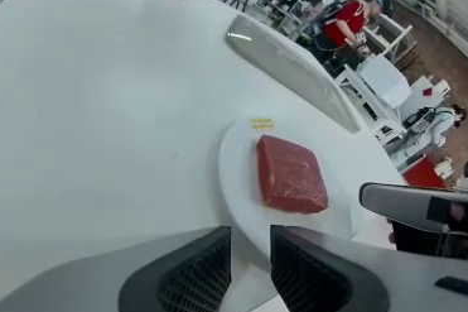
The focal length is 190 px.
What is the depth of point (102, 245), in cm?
7.2
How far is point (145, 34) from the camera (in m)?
0.194
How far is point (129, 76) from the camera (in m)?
0.146
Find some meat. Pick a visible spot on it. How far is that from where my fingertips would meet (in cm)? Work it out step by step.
Where the fingertips would meet: at (268, 219), depth ≈ 11.0 cm
Meat: at (289, 173), depth ≈ 15.5 cm
Forward = object depth - fingertip depth = 15.5 - 11.0 = 4.5 cm
Right of the fingertips ≈ 2.0 cm
Down from the fingertips ≈ -1.8 cm
Straight-line distance = sqrt(forward^2 + right^2 + down^2) = sqrt(4.5^2 + 2.0^2 + (-1.8)^2) = 5.2 cm
